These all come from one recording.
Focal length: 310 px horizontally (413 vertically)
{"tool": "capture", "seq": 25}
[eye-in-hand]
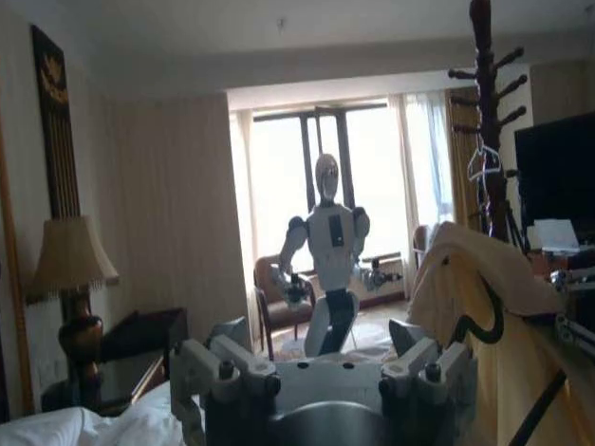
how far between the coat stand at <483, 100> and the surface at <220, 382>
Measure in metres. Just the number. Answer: 1.57
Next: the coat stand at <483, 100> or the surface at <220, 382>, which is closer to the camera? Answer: surface at <220, 382>
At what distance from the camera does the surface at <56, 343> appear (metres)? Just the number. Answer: 1.88
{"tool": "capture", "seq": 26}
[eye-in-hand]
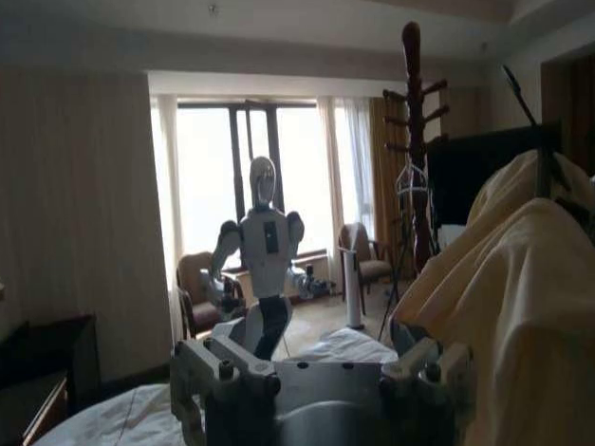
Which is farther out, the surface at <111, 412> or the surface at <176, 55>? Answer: surface at <176, 55>
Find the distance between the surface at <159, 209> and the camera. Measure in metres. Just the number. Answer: 3.09
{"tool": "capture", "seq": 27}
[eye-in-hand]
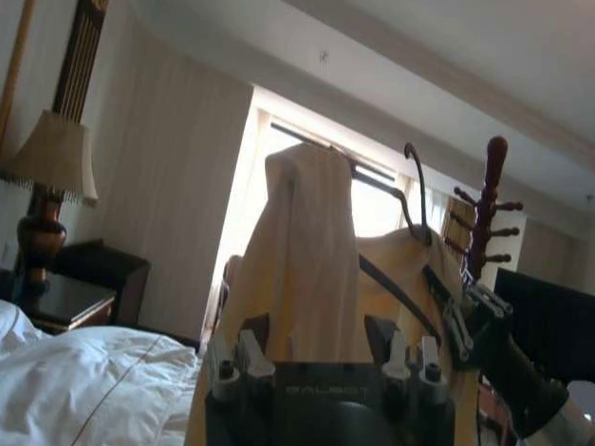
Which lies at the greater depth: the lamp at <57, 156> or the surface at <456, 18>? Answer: surface at <456, 18>
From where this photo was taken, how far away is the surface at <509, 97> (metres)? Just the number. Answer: 2.87
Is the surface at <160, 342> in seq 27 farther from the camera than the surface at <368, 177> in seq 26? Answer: No.
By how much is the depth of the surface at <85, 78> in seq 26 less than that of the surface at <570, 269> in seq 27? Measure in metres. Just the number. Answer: 1.56
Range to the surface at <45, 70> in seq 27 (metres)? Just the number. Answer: 1.83
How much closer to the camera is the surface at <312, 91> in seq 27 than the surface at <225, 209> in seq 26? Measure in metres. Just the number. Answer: 0.87
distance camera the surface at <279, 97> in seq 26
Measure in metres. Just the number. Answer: 4.83
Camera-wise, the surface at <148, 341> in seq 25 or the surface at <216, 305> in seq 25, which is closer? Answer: surface at <148, 341> in seq 25
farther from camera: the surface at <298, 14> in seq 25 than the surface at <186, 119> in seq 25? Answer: No.
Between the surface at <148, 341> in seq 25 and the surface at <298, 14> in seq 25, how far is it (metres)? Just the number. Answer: 2.48
